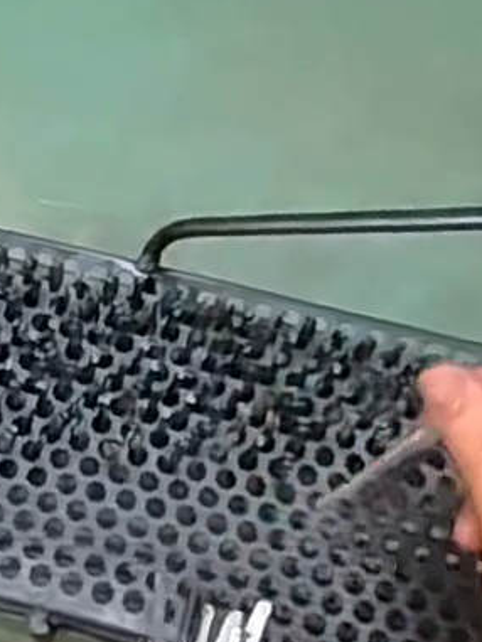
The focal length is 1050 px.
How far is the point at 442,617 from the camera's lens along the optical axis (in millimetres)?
404

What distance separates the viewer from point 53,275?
43.2 cm

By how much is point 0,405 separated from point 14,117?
0.201 meters

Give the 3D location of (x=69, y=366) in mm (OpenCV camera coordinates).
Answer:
(-69, 18, 420)

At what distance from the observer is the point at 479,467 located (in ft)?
1.094

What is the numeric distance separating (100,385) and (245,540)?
0.081m

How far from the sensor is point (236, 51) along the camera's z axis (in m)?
0.570

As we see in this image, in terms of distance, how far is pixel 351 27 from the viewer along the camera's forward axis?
58.0cm

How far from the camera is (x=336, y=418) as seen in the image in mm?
423

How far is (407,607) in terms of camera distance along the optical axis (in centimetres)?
40.4

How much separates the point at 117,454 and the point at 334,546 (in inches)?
3.51

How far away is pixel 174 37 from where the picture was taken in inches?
22.57

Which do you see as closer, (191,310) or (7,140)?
(191,310)

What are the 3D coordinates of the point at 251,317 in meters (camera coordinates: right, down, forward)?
(0.004, -0.002, 0.430)

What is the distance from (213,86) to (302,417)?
22.0cm

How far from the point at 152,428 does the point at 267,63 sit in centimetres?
24.3

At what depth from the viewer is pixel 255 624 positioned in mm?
388

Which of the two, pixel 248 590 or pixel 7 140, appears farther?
pixel 7 140

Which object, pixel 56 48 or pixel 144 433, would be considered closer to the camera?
pixel 144 433

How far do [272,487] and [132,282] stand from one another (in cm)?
9.9

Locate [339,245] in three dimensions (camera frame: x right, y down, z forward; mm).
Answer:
(48, -38, 524)
